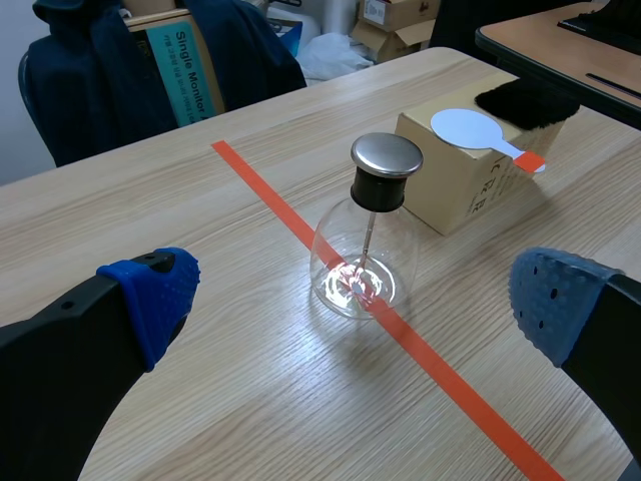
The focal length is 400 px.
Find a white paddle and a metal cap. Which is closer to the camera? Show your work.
White paddle: at (466, 129), depth ≈ 37.8 cm
Metal cap: at (388, 155), depth ≈ 26.2 cm
Depths: 26.2 < 37.8
Closer: metal cap
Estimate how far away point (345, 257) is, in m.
0.317
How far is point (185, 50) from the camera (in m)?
0.570
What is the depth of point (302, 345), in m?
0.336
